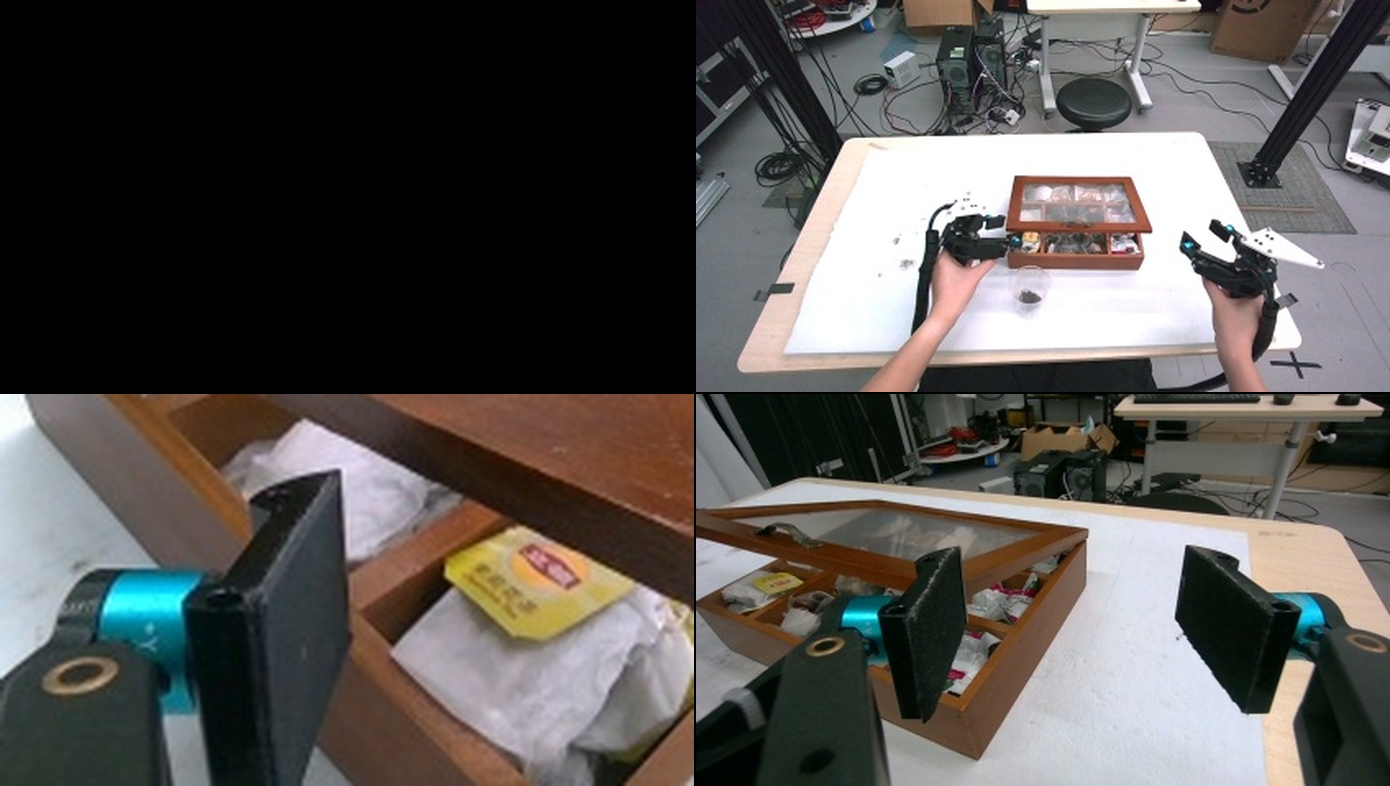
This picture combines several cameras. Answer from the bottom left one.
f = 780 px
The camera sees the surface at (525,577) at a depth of 5.9 inches.
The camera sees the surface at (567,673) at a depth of 5.3 inches.
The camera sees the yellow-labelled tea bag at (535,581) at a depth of 5.8 inches.
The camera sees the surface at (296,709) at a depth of 3.3 inches.
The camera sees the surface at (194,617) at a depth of 3.0 inches.
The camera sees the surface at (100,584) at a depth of 3.5 inches.
